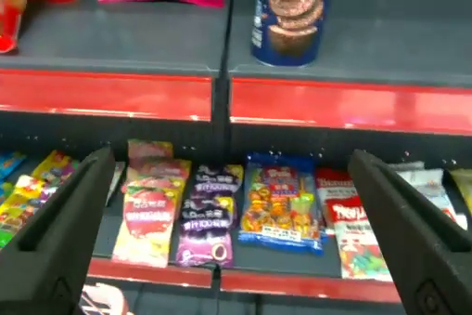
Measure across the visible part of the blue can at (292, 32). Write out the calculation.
True span ≈ 5.9 cm
Edge pixels: (252, 32), (321, 32)
Span in the image = 321 - 252 = 69 px
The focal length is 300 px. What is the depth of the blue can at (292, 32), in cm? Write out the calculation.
Depth = focal length × true span / span in the image = 300 × 5.9 / 69 = 25.7 cm
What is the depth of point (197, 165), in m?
0.735
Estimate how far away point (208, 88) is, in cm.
26.7
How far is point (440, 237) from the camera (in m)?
0.087
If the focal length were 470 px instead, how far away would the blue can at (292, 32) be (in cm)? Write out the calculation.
Depth = focal length × true span / span in the image = 470 × 5.9 / 69 = 40.2 cm
